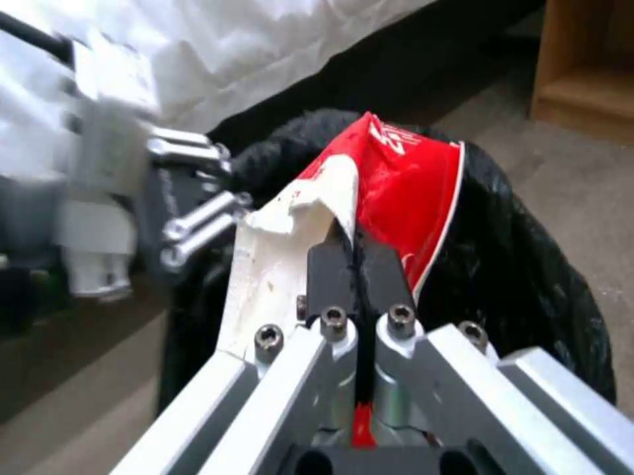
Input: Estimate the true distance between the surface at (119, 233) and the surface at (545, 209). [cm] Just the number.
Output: 81.3
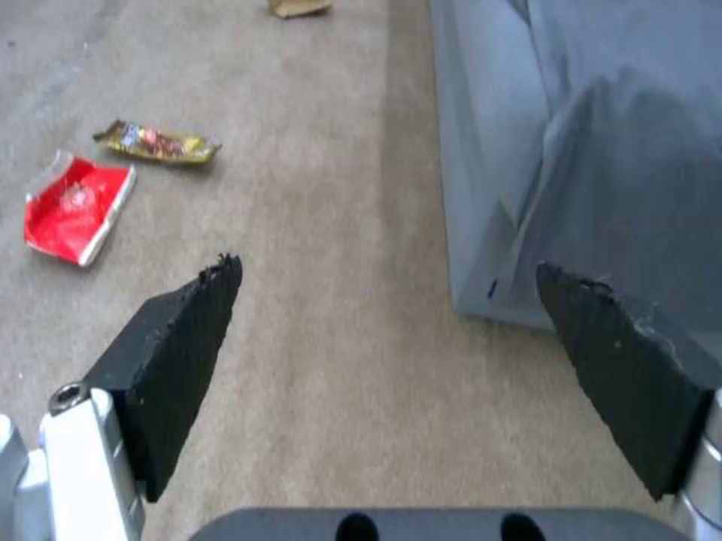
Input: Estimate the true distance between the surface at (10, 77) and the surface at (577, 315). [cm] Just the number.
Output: 96.5
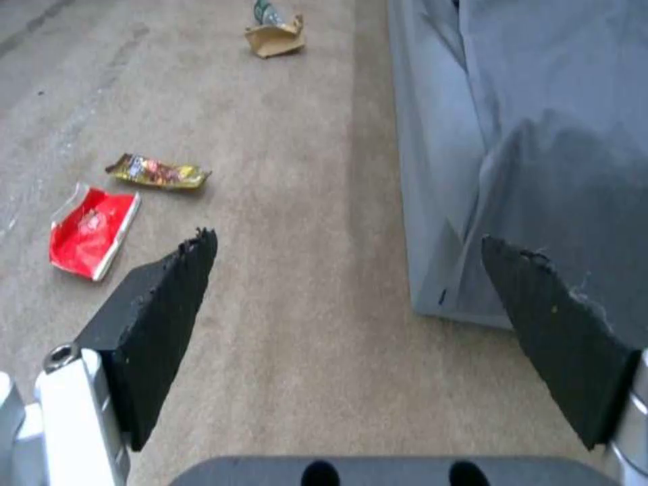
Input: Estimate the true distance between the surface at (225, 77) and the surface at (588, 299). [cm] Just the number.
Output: 95.3
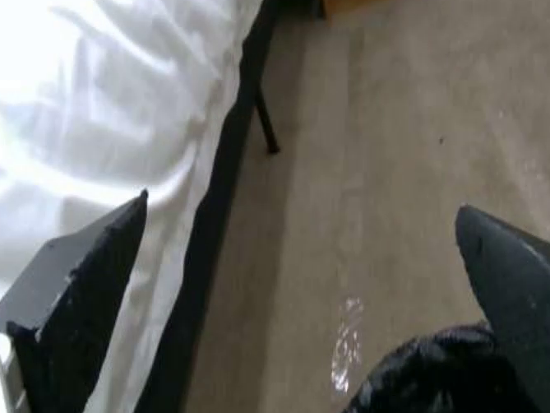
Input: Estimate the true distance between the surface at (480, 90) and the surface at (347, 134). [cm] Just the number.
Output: 32.2
